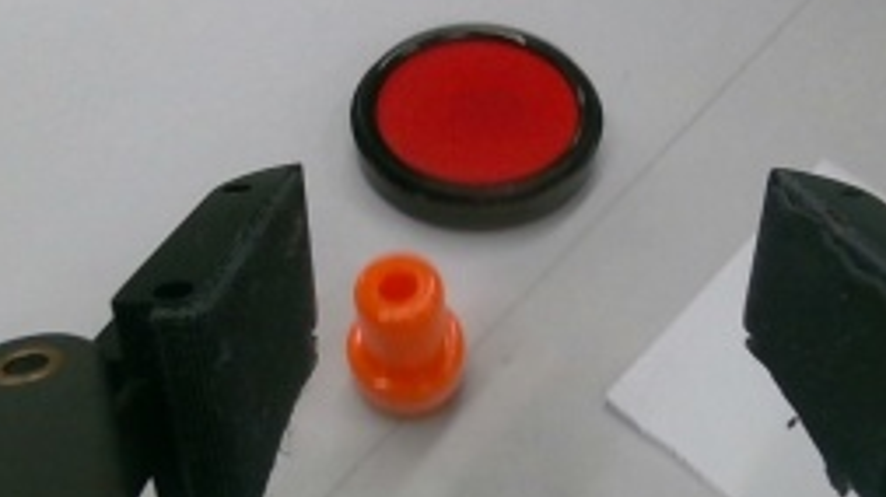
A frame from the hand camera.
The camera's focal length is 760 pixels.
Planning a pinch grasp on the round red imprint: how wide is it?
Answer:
2.2 in
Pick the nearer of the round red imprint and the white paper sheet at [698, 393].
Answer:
the white paper sheet
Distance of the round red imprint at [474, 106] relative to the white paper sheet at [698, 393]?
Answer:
3.8 in
